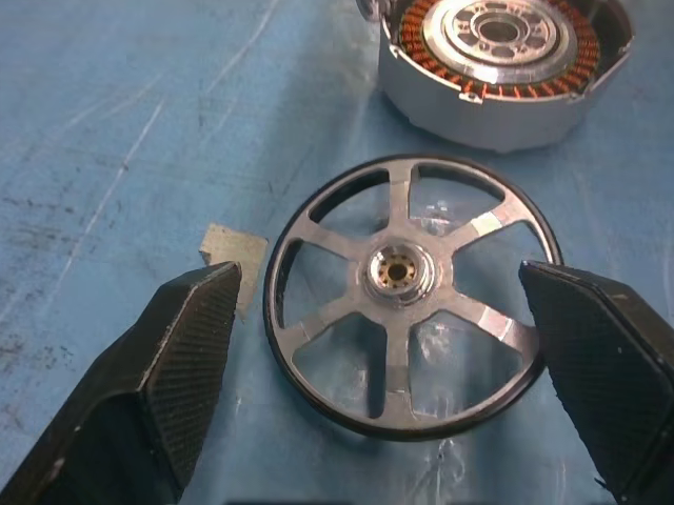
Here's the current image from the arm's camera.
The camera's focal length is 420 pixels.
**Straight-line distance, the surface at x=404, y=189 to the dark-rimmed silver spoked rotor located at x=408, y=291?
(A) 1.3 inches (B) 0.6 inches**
A

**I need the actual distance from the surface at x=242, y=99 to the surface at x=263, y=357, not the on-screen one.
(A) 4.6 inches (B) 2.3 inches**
A

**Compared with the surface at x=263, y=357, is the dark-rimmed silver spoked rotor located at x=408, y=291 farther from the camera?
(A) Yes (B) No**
B

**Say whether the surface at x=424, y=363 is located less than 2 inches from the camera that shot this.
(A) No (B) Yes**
A

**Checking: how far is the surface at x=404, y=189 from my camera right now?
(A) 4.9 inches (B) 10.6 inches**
A

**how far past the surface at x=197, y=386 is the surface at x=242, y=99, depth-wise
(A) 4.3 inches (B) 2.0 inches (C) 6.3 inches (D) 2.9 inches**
A

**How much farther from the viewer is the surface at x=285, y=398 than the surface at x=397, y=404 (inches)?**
0.9 inches.

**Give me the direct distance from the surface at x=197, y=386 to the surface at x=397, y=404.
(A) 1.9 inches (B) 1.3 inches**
A

